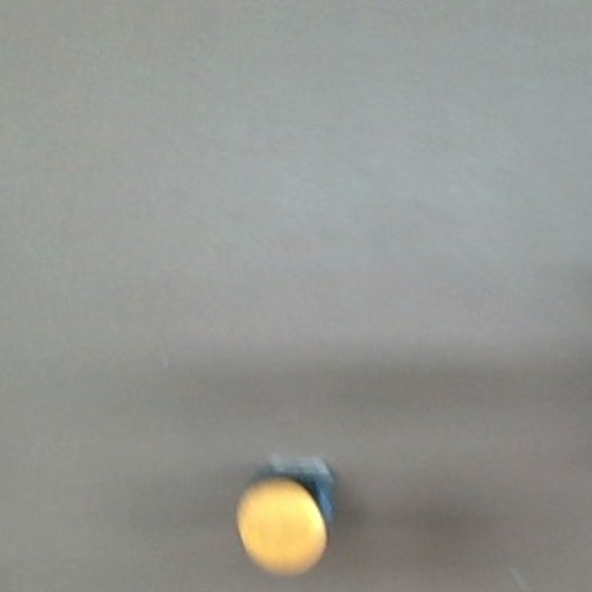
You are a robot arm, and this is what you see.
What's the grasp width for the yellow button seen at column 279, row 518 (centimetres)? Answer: approximately 4.0 centimetres
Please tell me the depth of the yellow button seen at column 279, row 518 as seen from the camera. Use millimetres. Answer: approximately 395 millimetres
